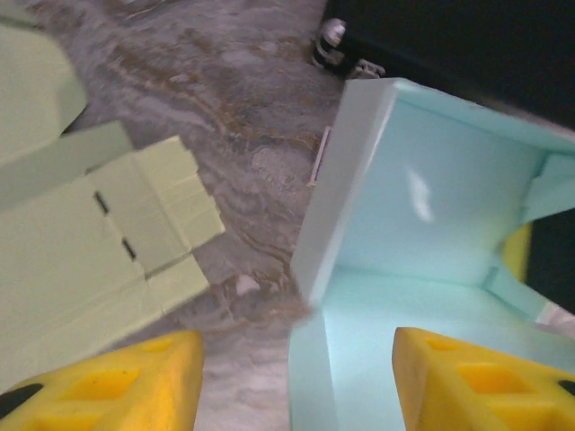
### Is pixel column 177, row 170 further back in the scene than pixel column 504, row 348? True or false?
true

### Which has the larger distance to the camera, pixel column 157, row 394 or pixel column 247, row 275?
pixel column 247, row 275

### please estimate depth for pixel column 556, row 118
~340 millimeters

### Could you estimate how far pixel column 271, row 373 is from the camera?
~330 millimeters

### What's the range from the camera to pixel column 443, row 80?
~321 millimeters

